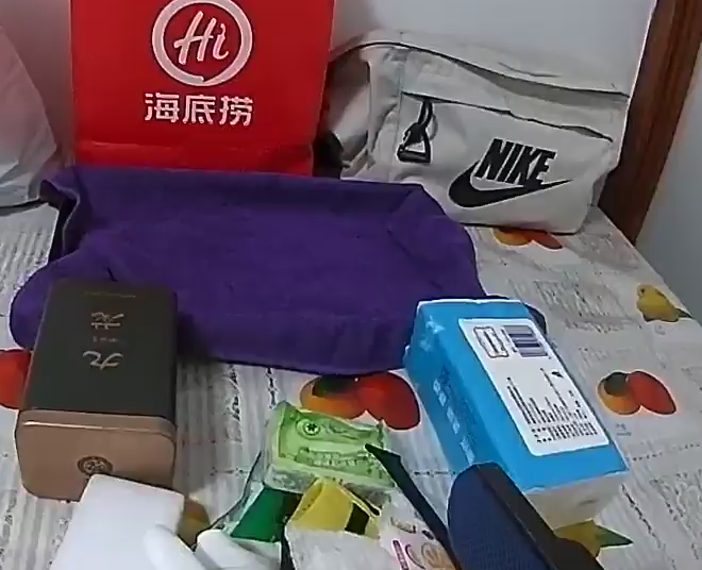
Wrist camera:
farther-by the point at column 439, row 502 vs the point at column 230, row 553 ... 10.8 cm
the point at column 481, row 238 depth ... 66.9 cm
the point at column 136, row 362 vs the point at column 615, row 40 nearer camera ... the point at column 136, row 362
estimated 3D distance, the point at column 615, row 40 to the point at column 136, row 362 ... 75.2 cm
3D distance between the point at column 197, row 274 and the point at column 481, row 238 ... 31.1 cm
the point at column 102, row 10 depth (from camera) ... 48.4 cm
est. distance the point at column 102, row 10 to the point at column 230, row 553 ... 43.8 cm
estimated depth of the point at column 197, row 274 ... 49.5 cm
